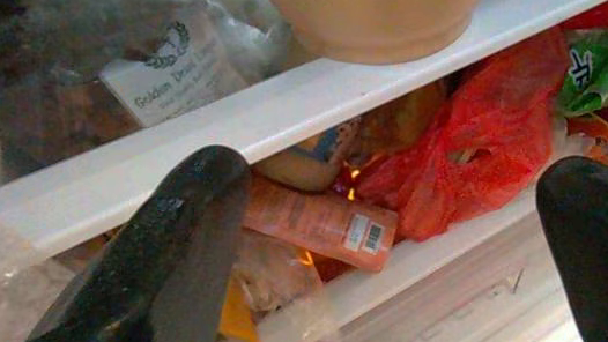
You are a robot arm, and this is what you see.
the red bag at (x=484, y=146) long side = 18.0 centimeters
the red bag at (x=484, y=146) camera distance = 35.6 centimeters
